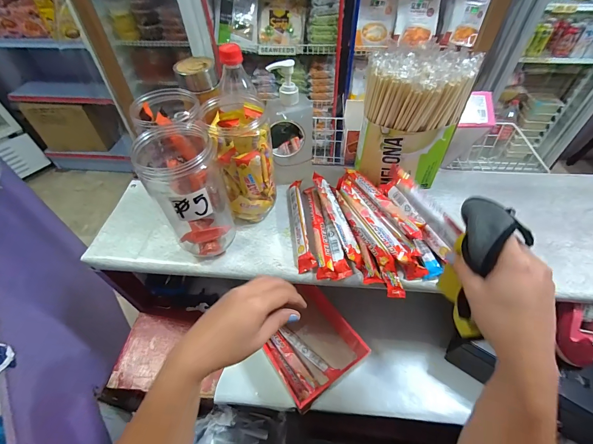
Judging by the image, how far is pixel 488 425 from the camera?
263mm

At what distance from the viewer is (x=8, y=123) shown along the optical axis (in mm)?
1822

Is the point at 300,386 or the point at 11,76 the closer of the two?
the point at 300,386

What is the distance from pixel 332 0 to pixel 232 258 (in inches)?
48.58

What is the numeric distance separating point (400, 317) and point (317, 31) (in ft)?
4.095

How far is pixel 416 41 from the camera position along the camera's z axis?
1.279 meters

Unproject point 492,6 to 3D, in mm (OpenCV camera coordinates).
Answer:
(795, -873, 1180)

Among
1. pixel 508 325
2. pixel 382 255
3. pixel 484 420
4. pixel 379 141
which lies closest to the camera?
pixel 508 325

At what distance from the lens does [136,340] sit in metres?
0.578

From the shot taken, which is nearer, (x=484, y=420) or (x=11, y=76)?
(x=484, y=420)

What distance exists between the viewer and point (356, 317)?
0.610 metres

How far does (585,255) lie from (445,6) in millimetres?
1232

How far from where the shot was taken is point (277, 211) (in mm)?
520

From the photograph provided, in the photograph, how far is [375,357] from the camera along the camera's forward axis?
0.533m

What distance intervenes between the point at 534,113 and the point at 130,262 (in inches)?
74.34

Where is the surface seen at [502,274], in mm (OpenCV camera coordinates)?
(185, 47, 257)

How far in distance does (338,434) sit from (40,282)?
0.753m

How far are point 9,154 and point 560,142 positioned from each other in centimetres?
319.6

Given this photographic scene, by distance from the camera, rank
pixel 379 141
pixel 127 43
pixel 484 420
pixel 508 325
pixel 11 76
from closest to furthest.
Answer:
pixel 508 325 < pixel 484 420 < pixel 379 141 < pixel 127 43 < pixel 11 76

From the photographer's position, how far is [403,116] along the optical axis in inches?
16.61

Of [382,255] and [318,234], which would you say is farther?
[318,234]

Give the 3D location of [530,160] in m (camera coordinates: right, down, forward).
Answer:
(1.262, -0.330, 1.550)

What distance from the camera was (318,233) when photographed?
1.516 feet
